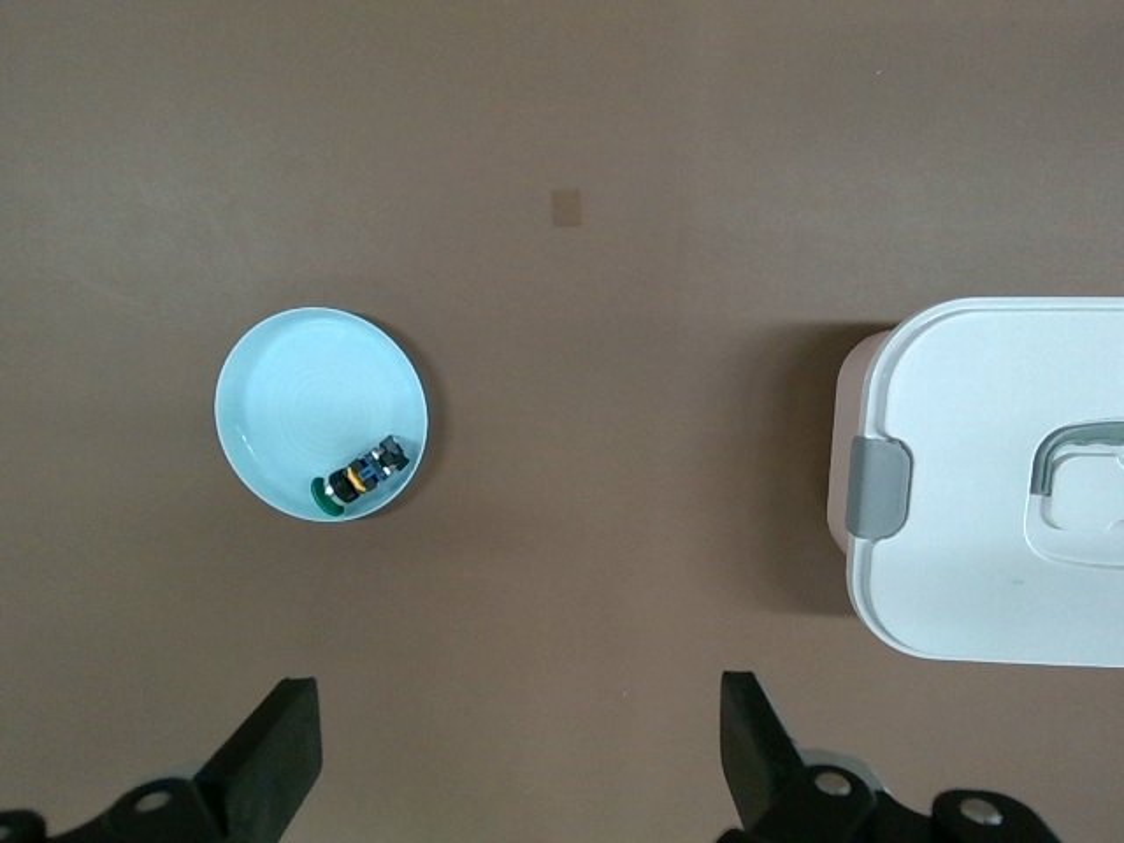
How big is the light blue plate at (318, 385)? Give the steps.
Real size ≈ 18.7 cm
Edges: (243, 337), (398, 492)
Apparent size = √((398 - 243)² + (492 - 337)²) = 219 px
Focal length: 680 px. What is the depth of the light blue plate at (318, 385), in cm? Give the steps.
Depth = focal length · real size / apparent size = 680 · 18.7 / 219 = 58.1 cm
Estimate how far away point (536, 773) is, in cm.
64.5
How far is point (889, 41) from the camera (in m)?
0.53
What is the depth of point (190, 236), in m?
0.58
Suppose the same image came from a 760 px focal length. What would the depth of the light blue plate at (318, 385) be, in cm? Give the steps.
Depth = focal length · real size / apparent size = 760 · 18.7 / 219 = 64.9 cm
